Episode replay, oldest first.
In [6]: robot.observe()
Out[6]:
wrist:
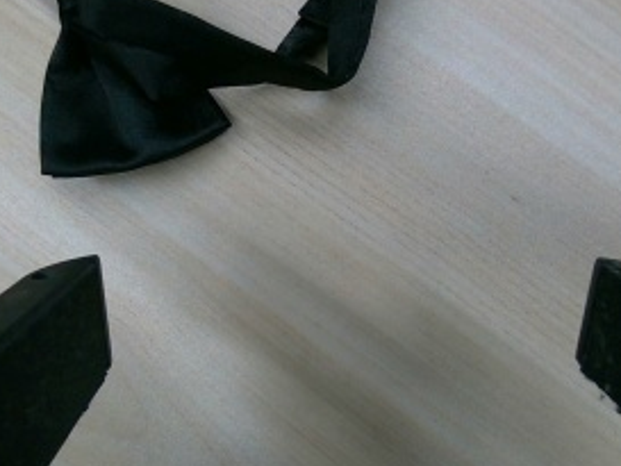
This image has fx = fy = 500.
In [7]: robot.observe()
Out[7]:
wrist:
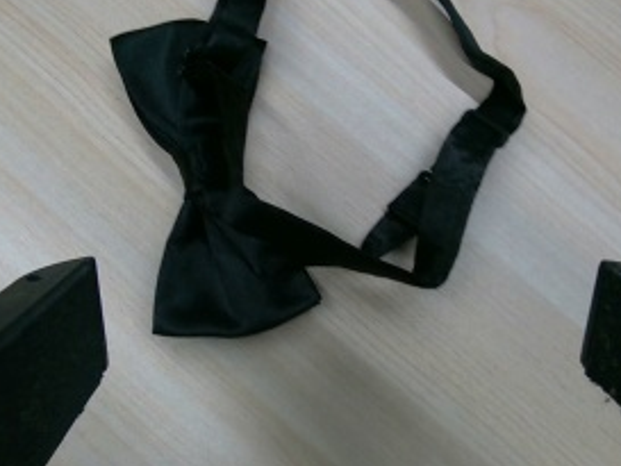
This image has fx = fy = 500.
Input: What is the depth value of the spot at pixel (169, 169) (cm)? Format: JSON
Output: {"answer_cm": 16}
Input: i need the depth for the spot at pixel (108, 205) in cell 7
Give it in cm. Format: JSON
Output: {"answer_cm": 15}
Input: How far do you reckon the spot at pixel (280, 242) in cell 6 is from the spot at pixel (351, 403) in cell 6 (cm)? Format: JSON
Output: {"answer_cm": 5}
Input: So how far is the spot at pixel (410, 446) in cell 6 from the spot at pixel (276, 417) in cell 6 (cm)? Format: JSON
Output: {"answer_cm": 4}
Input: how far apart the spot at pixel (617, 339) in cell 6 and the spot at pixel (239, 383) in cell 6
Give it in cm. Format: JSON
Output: {"answer_cm": 9}
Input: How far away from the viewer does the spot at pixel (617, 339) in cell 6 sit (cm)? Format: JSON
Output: {"answer_cm": 8}
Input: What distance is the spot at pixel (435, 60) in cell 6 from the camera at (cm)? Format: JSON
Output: {"answer_cm": 13}
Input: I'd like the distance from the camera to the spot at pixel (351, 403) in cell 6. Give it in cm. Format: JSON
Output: {"answer_cm": 13}
